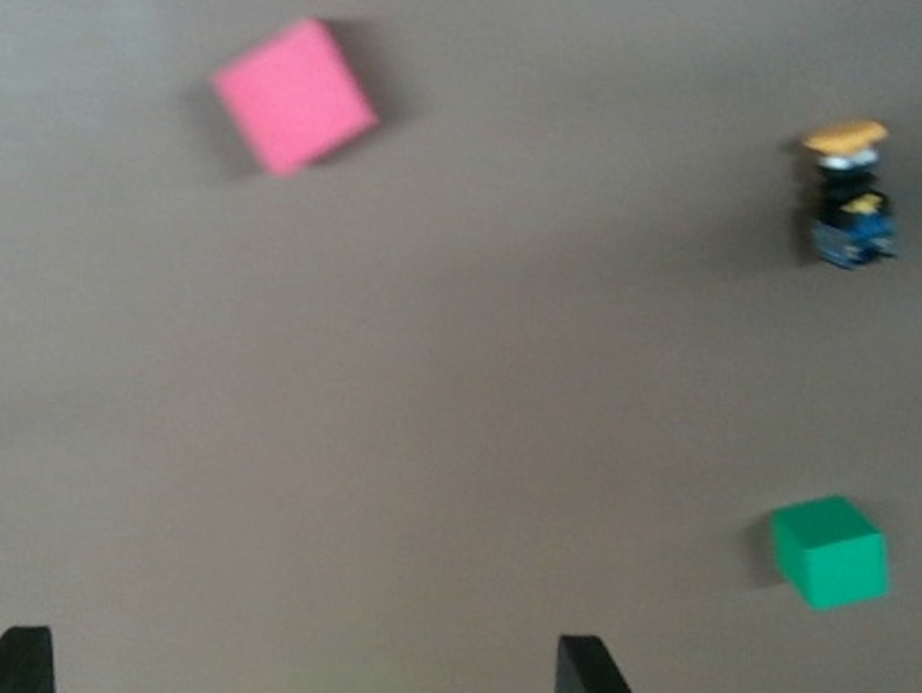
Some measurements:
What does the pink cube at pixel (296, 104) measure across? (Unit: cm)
It's about 6.4 centimeters across.
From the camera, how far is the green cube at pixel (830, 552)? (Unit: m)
I'd say 0.545 meters.
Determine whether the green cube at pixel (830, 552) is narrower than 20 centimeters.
yep
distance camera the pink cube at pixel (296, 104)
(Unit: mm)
443 millimeters, roughly.
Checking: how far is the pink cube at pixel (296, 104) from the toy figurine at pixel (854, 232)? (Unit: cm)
Estimated: 32.5 centimeters.
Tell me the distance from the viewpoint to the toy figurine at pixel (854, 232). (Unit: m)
0.486 meters.
